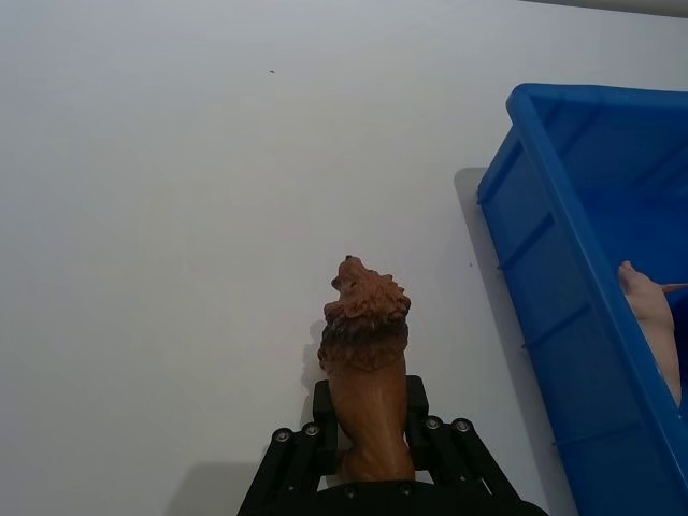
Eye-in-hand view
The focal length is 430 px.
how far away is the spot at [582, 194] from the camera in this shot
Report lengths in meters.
It's 0.264 m away.
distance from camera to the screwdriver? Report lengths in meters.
I can't see the screwdriver here.
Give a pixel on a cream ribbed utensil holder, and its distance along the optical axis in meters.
I don't see any cream ribbed utensil holder in this image.
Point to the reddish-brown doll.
[366, 387]
